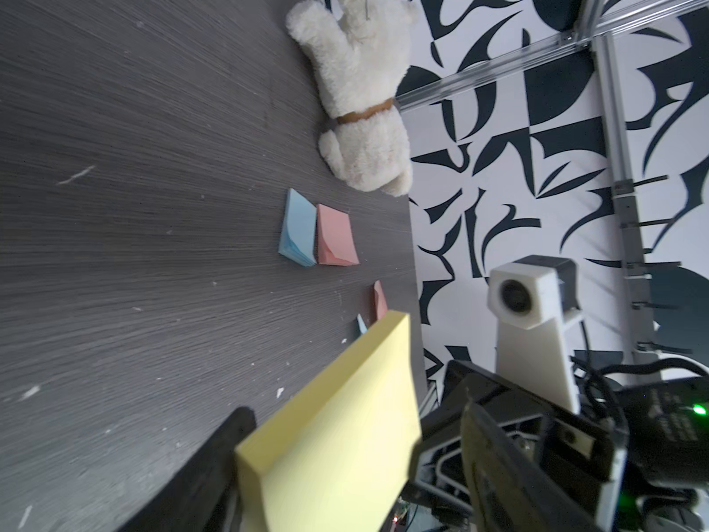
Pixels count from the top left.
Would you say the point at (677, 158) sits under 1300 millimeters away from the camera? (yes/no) yes
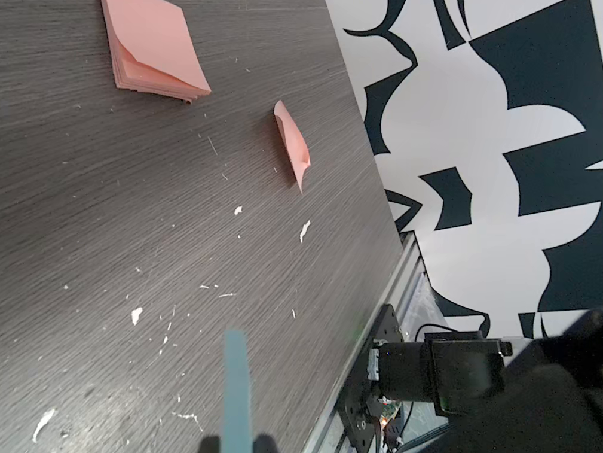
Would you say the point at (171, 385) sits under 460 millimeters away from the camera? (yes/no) yes
